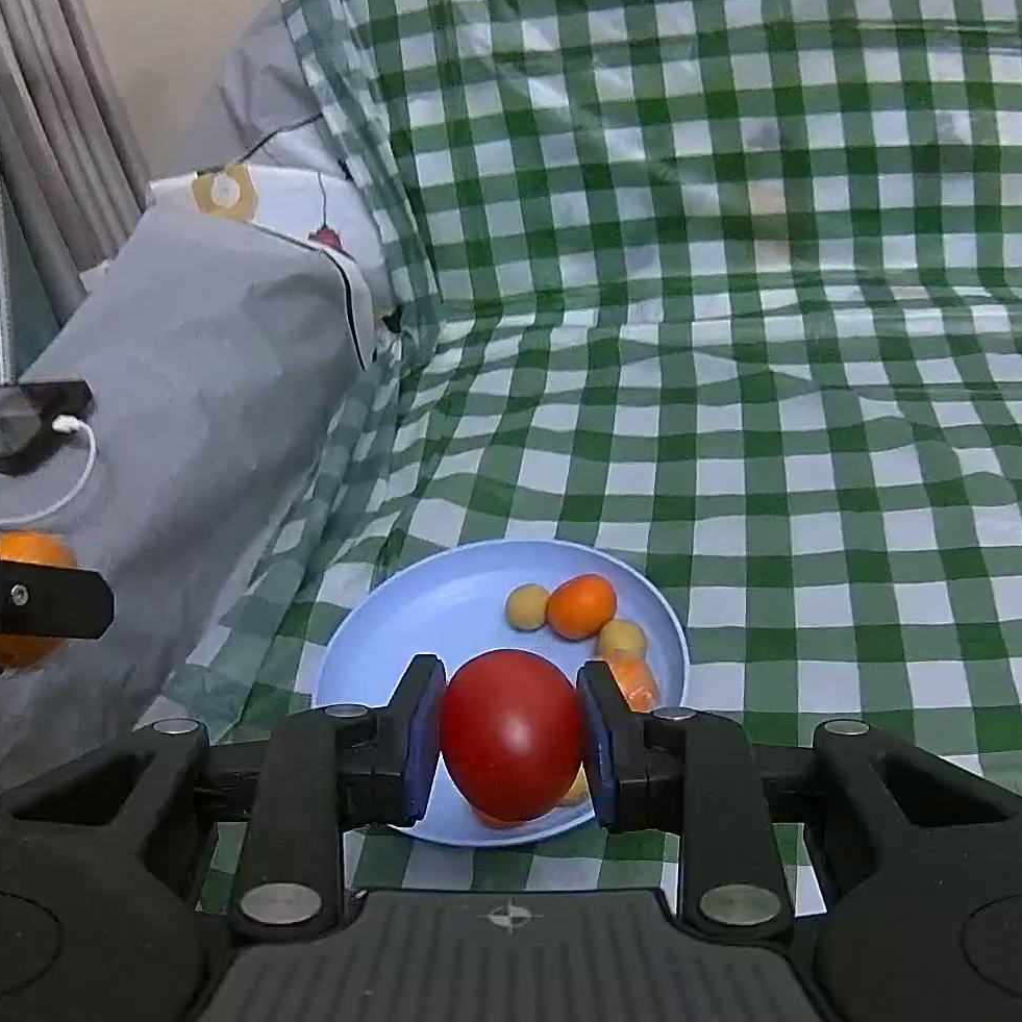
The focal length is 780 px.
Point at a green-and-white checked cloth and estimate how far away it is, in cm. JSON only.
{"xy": [863, 227], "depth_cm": 63.4}
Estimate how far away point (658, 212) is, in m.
0.676
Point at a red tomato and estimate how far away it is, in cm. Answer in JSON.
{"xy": [509, 720], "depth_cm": 12.6}
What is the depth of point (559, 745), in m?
0.127
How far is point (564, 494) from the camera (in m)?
0.534
